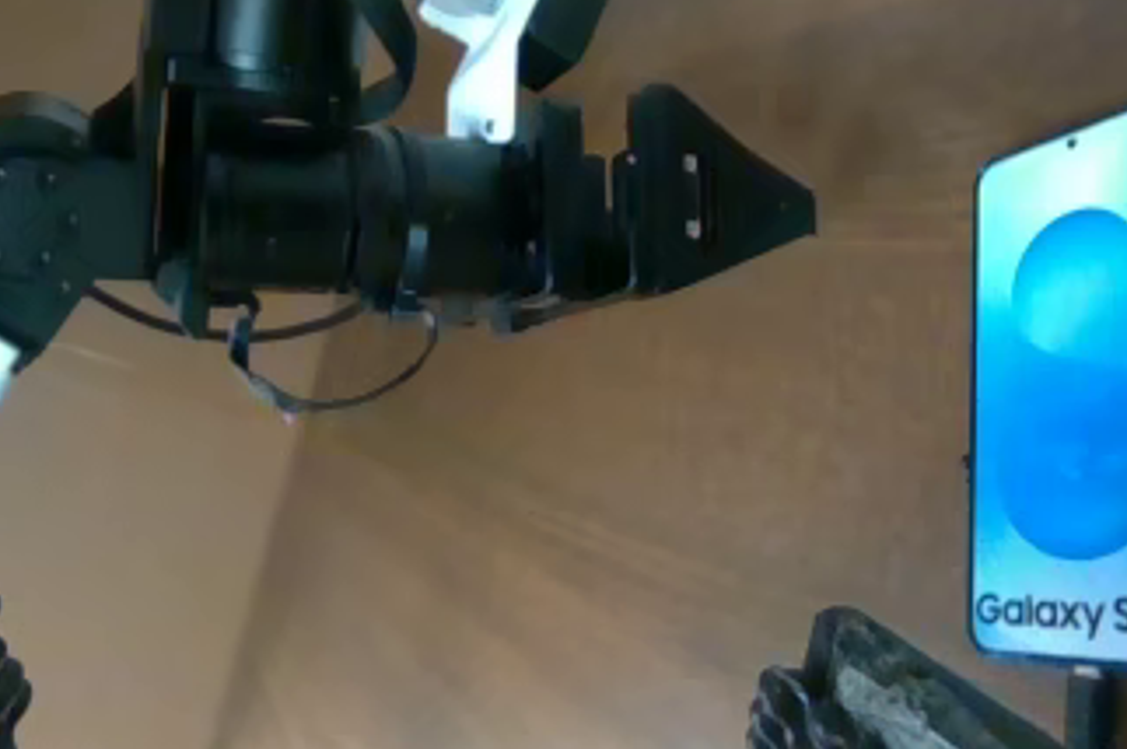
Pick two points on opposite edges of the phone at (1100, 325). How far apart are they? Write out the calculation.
Physical span ≈ 15.6 cm
Opposite edges: (1100, 120), (1100, 663)
Apparent span = 663 - 120 = 543 px
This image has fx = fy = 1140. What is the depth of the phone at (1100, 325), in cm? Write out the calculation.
Depth = focal length * physical span / apparent span = 1140 * 15.6 / 543 = 32.8 cm
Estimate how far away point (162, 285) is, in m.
0.366
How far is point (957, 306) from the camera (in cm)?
38.5
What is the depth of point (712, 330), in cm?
50.9
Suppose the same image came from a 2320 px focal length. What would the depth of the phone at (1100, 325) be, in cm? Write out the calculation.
Depth = focal length * physical span / apparent span = 2320 * 15.6 / 543 = 66.7 cm
